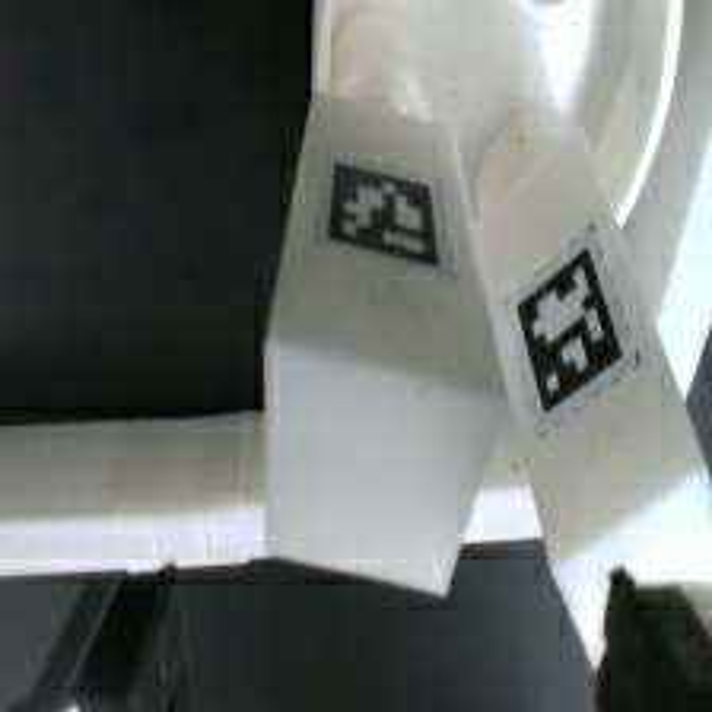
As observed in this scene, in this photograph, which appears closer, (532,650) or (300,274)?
(300,274)

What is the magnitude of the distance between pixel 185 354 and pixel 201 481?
0.030 m

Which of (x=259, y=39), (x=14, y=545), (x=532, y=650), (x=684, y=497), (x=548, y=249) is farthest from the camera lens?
(x=532, y=650)

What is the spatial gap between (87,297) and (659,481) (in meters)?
0.193

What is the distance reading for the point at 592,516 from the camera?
120mm

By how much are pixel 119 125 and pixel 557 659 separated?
298mm

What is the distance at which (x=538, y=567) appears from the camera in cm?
28.0

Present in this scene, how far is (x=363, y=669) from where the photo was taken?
31.2cm

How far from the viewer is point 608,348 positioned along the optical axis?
0.125 m

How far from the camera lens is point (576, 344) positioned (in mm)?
129

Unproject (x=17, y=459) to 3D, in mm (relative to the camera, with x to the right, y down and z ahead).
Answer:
(-143, 26, 209)

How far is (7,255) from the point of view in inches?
7.31

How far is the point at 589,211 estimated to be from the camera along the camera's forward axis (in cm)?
13.5

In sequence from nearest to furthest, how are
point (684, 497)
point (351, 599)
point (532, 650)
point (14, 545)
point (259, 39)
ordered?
point (684, 497) < point (259, 39) < point (14, 545) < point (351, 599) < point (532, 650)

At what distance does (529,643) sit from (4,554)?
27.5 cm

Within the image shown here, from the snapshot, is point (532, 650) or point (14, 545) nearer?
point (14, 545)

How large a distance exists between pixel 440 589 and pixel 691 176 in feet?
0.384

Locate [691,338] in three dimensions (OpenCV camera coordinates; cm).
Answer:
(11.6, -0.2, 17.7)

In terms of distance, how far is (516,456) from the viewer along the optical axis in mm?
210

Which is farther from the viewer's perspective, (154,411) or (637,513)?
(154,411)

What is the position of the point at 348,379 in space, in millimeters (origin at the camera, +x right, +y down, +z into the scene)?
(-2, 2, 73)

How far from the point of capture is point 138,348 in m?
0.206

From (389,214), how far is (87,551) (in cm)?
16.9
